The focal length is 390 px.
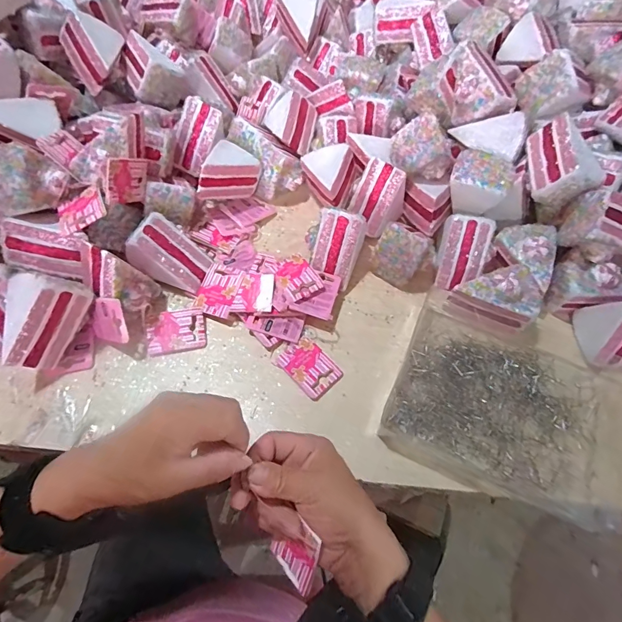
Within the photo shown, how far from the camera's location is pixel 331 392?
413mm

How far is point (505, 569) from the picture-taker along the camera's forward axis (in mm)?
1147

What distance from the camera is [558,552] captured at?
1.216m

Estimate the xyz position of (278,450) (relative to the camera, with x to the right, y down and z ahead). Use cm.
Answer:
(-2.6, 10.9, 30.5)

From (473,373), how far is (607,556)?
3.961 ft

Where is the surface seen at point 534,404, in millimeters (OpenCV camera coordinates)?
(234, 98, 409)

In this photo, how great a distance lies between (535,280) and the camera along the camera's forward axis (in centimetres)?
43.9

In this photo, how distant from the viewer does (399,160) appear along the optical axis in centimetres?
48.7

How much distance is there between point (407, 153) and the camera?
47.5 centimetres

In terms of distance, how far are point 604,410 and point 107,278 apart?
538mm

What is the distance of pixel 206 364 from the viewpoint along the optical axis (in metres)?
0.423

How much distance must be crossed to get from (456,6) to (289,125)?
0.329 meters

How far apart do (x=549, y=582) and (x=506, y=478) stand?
1.212 metres

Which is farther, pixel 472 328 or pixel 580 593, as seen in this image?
pixel 580 593

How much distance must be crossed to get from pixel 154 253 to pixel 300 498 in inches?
11.57

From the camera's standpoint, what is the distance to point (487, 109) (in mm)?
484

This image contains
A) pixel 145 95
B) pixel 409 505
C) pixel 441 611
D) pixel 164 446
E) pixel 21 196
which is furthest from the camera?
pixel 441 611

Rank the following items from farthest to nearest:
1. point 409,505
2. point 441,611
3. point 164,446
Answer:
point 441,611, point 409,505, point 164,446

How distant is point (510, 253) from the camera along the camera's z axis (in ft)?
1.512

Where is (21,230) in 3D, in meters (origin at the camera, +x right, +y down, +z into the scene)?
(-0.302, -0.084, 0.406)

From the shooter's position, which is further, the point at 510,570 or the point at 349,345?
the point at 510,570

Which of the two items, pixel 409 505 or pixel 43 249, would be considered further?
pixel 409 505

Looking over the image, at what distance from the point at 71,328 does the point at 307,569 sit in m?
0.319
